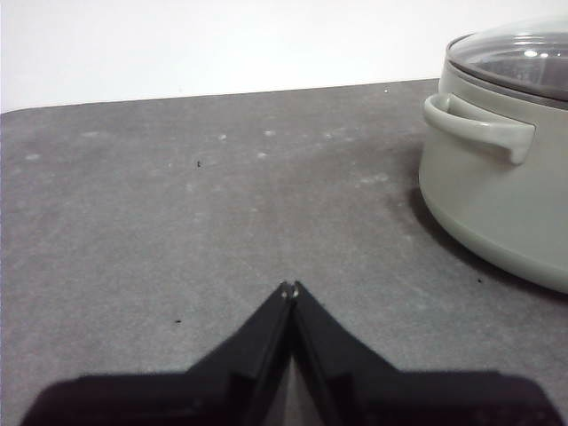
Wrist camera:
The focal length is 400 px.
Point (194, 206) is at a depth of 40 cm.
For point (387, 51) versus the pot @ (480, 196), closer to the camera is the pot @ (480, 196).
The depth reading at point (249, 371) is 8 cm.
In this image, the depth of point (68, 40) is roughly 64 cm.
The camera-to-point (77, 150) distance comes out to 53 cm.
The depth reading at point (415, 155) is 48 cm.
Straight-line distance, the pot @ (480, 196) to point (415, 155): 21 cm.
